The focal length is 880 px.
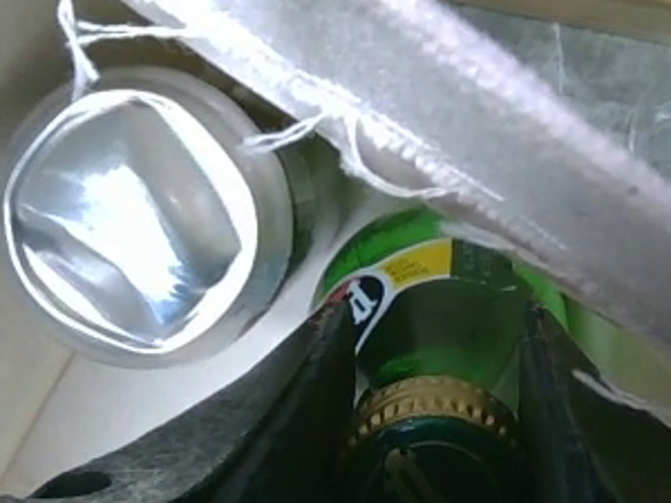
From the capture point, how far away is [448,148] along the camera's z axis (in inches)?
2.52

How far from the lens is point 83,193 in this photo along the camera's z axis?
0.165 metres

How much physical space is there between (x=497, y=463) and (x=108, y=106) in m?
0.095

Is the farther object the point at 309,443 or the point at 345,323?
the point at 345,323

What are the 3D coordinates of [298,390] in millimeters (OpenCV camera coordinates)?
(-4, 17, 109)

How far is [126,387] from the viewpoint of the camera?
316 mm

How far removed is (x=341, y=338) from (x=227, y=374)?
0.182 meters

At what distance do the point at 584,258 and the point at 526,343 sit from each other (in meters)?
0.068

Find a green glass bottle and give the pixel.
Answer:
(432, 468)

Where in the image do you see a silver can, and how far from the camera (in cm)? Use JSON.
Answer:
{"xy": [148, 213], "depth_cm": 16.4}

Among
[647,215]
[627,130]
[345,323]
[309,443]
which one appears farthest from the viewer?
[627,130]

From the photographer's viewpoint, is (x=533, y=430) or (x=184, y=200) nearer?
(x=533, y=430)

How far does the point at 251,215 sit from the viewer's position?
166 millimetres

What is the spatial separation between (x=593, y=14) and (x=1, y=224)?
19.8cm

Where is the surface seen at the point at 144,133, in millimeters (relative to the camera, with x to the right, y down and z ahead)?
(-34, -21, 162)

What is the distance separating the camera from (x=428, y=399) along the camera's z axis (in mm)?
119

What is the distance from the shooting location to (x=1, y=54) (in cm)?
16.4

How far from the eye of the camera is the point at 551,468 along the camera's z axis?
0.318 ft

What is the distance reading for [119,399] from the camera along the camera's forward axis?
31.6 cm

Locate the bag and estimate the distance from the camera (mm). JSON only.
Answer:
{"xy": [405, 112], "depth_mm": 64}
